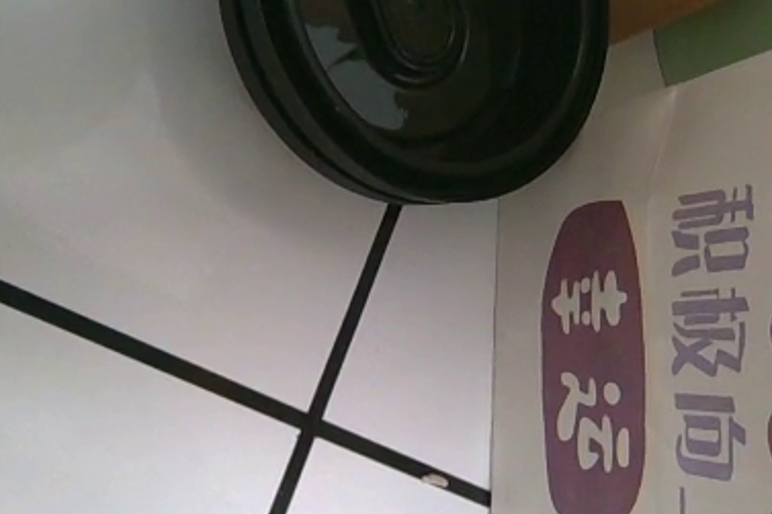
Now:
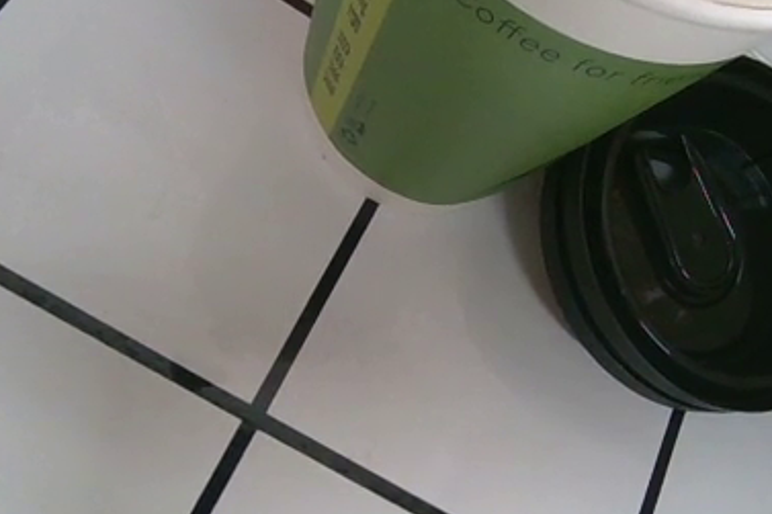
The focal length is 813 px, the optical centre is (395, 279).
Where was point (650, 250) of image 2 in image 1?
[358, 18]
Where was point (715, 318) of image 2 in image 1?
[434, 101]
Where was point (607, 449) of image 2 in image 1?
[309, 249]
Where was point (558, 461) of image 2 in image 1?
[249, 264]
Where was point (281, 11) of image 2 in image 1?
out of view
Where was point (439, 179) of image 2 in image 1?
out of view
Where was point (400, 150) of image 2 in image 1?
out of view
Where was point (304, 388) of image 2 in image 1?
out of view
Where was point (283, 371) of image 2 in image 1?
out of view
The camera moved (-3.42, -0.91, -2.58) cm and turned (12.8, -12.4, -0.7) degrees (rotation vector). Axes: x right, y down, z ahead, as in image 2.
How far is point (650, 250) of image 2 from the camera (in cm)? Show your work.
Same point in image 1: (358, 18)
Lens distortion: small
With the camera's turn undone = (358, 18) rotated by (-12.8, 12.4, 0.7) degrees = (536, 207)
Parallax in x = 536 - 650 = -114 px
Pixels from centre = 536 - 395 = 141 px
Depth = (focal length * move right - pixels from centre * move ahead) / parallax = (813 * (-3.42) - 141 * (-2.58)) / (-114) = (-2780.46 - (-363.78)) / (-114) = -2416.68 / (-114) = 21.2 cm
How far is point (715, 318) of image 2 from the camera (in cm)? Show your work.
Same point in image 1: (434, 101)
Lens distortion: small
With the camera's turn undone = (434, 101) rotated by (-12.8, 12.4, 0.7) degrees = (614, 285)
Parallax in x = 614 - 715 = -101 px
Pixels from centre = 614 - 395 = 219 px
Depth = (focal length * move right - pixels from centre * move ahead) / parallax = (813 * (-3.42) - 219 * (-2.58)) / (-101) = (-2780.46 - (-565.02)) / (-101) = -2215.44 / (-101) = 21.9 cm
